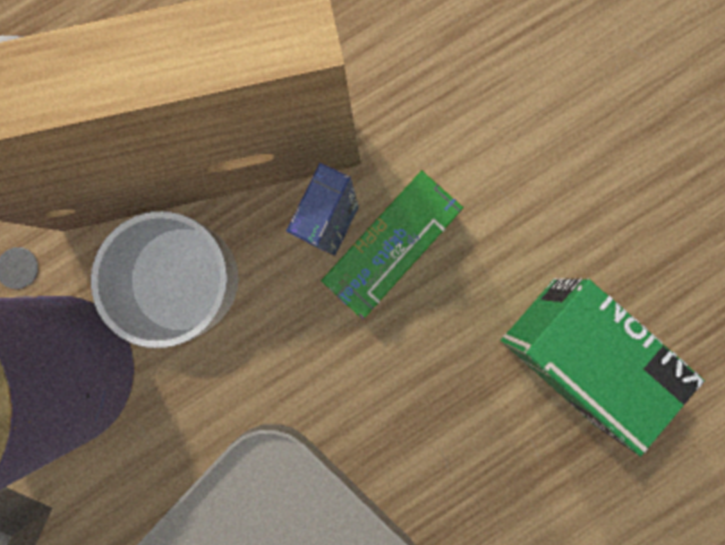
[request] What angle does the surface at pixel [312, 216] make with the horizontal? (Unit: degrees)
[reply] about 0 degrees
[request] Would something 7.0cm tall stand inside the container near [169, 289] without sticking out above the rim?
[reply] no
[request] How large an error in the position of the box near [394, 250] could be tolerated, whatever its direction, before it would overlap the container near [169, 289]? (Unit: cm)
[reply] about 4.1cm
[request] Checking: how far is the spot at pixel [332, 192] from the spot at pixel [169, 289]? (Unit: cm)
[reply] about 12.7cm
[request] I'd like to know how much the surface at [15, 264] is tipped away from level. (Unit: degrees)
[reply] about 0 degrees
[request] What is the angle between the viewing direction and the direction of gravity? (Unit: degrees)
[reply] about 2 degrees
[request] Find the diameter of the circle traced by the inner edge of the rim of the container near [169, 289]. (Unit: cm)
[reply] about 5.4cm
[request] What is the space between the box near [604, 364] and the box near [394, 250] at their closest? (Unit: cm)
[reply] about 5.8cm
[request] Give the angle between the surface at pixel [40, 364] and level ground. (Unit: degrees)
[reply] about 90 degrees
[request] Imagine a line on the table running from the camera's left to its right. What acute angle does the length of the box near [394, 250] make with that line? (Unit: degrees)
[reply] about 48 degrees
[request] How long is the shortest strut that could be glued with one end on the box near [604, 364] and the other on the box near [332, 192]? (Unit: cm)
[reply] about 9.2cm
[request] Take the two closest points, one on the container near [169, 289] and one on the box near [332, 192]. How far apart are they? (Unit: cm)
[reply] about 3.6cm
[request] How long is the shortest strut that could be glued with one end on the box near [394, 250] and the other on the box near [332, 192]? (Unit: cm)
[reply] about 0.5cm
